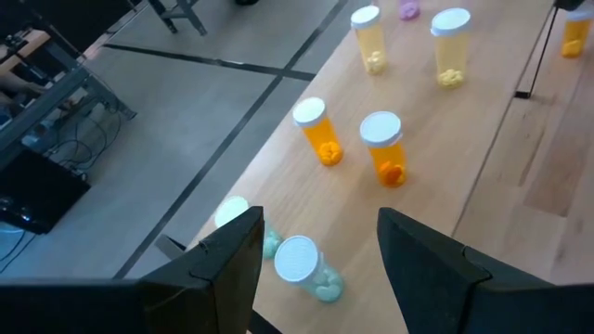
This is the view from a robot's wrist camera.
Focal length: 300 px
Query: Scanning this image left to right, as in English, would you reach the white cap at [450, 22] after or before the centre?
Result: after
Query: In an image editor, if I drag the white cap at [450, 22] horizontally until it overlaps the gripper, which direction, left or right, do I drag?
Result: left
